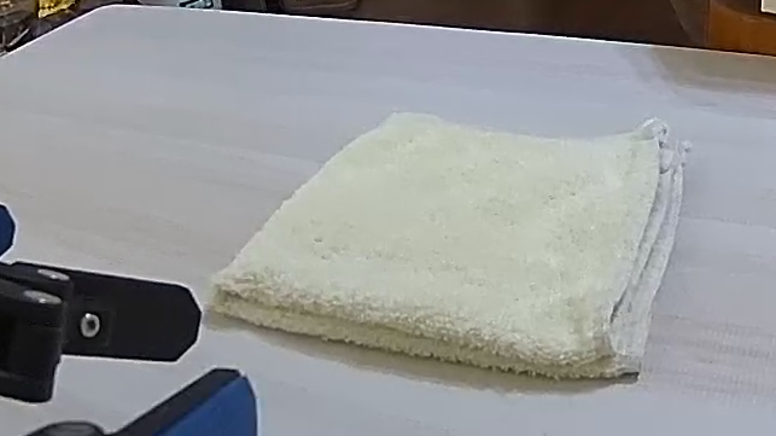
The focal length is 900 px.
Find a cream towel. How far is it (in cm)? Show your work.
Position in the image: (435, 240)
Opposite edges: (253, 237), (670, 252)
Size in the image = √((670 - 253)² + (252 - 237)²) = 417 px
Actual size ≈ 15.3 cm
Distance = focal length · actual size / size in the image = 900 · 15.3 / 417 = 33.0 cm
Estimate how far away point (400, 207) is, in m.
0.335
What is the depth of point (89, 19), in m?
0.611
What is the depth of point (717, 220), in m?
0.343
